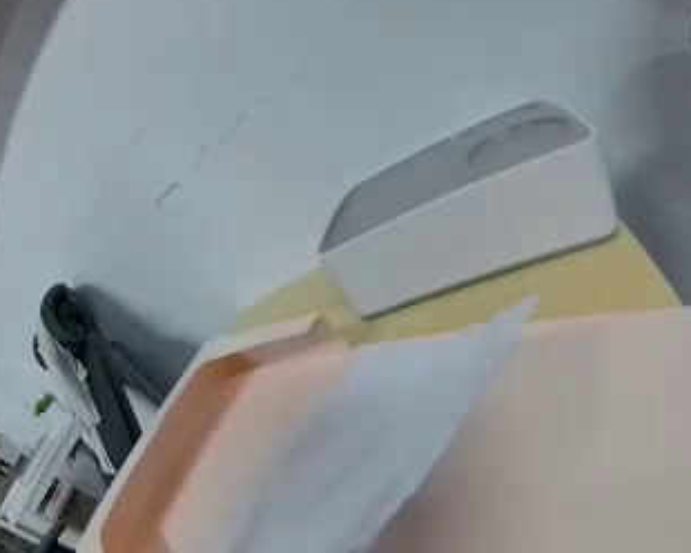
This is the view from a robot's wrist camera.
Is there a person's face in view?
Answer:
No, there isn't.
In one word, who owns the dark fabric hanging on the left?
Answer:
Unknown
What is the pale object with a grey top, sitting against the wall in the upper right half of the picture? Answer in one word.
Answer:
Box
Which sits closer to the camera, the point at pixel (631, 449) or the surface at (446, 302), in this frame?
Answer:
The point at pixel (631, 449).
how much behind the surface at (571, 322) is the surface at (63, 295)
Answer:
52 cm.
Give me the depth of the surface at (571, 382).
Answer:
18 cm.
